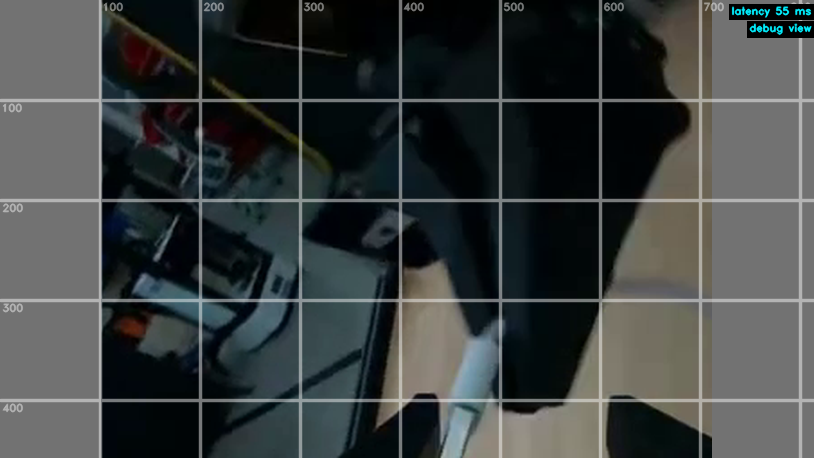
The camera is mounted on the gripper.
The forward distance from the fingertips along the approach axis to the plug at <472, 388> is 0.8 cm.
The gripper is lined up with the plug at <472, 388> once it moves 0.9 cm to the left and 0.2 cm up.
